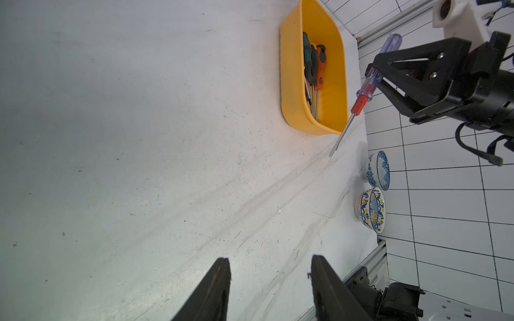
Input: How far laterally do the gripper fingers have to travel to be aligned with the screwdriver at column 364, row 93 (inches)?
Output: Close to 4.6 inches to the right.
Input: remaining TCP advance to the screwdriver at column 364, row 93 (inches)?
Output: 6.2 inches in the pointing direction.
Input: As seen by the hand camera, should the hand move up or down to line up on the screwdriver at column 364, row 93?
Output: Should be up.
